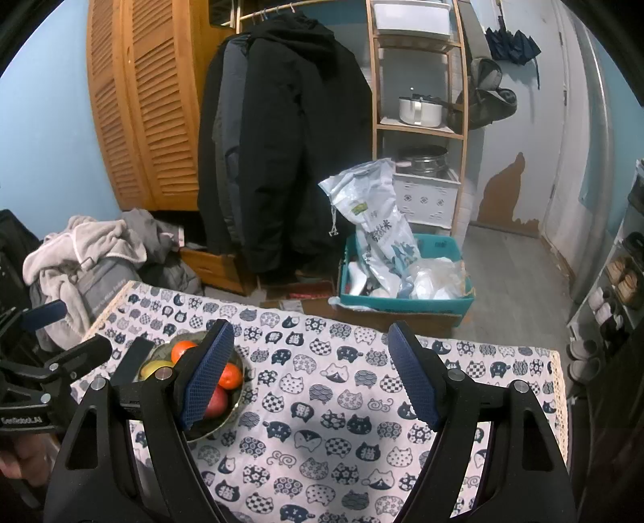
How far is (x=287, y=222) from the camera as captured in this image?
0.715 m

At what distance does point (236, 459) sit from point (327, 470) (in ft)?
0.445

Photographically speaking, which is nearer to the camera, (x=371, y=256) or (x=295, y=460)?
(x=295, y=460)

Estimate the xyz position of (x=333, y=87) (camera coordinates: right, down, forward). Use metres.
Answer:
(0.066, -0.522, 0.620)

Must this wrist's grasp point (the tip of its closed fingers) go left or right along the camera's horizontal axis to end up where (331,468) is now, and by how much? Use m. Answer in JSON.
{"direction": "right", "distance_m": 0.028}

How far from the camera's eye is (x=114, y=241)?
58.8 centimetres

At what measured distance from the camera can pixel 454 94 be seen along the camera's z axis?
674 mm

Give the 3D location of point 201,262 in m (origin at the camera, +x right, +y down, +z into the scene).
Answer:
(-0.490, 0.010, 1.031)

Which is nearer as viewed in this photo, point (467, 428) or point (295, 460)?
point (467, 428)

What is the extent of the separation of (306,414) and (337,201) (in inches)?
17.66

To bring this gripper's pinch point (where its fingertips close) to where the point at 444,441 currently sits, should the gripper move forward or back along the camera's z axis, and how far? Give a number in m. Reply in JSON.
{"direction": "back", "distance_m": 0.083}

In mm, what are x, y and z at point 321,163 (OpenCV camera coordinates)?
(26, -245, 599)

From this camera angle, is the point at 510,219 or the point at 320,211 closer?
the point at 320,211

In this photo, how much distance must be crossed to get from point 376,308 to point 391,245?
0.549ft

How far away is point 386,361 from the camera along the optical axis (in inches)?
16.30

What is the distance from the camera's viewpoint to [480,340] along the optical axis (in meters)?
0.785

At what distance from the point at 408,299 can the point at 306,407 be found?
1.116 ft

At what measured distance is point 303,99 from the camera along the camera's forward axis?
21.11 inches

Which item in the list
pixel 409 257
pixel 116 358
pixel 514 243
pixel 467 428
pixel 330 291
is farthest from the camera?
pixel 514 243

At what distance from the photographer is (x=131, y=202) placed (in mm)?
968

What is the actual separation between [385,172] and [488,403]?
0.643 meters

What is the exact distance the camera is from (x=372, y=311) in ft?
1.908

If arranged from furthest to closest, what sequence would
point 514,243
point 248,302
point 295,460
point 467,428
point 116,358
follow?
point 514,243, point 248,302, point 116,358, point 295,460, point 467,428

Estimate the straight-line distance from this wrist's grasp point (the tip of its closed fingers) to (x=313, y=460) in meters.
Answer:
0.307

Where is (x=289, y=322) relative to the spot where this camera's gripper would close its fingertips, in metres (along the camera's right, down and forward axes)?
(-0.045, 0.089, 0.360)

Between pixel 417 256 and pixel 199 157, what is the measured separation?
2.335ft

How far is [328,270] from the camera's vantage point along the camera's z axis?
95.7 centimetres
